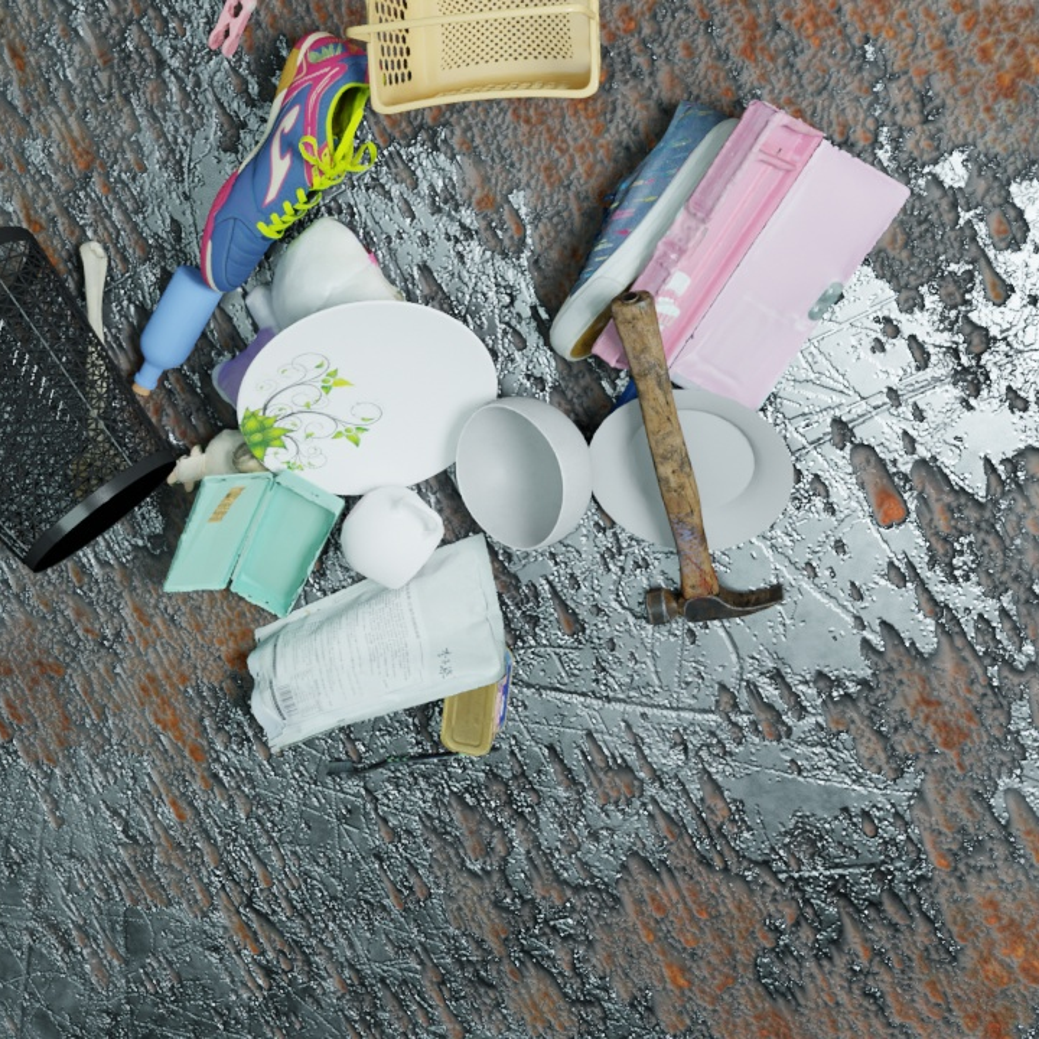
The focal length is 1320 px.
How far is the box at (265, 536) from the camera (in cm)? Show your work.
Opposite edges: (290, 471), (244, 599)
True size ≈ 12.7 cm
Size in the image = √((290 − 244)² + (599 − 471)²) = 136 px
Distance = focal length × true size ÷ size in the image = 1320 × 12.7 ÷ 136 = 123.3 cm
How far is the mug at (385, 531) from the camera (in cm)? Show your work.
Opposite edges: (418, 495), (355, 571)
True size ≈ 9.0 cm
Size in the image = √((418 − 355)² + (571 − 495)²) = 99 px
Distance = focal length × true size ÷ size in the image = 1320 × 9.0 ÷ 99 = 120.0 cm
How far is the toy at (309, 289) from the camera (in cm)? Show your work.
Opposite edges: (212, 376), (381, 269)
True size ≈ 18.1 cm
Size in the image = √((381 − 212)² + (376 − 269)²) = 200 px
Distance = focal length × true size ÷ size in the image = 1320 × 18.1 ÷ 200 = 119.5 cm
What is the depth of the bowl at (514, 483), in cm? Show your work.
Opposite edges: (522, 397), (522, 550)
True size ≈ 13.5 cm
Size in the image = 550 − 397 = 153 px
Distance = focal length × true size ÷ size in the image = 1320 × 13.5 ÷ 153 = 116.5 cm
